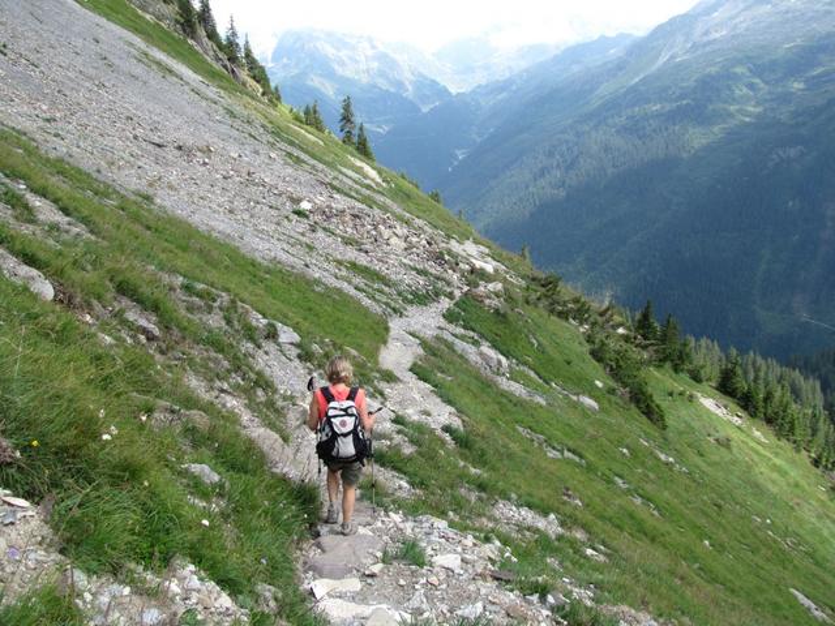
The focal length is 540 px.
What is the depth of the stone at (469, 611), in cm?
748.4
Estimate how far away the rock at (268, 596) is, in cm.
626.6
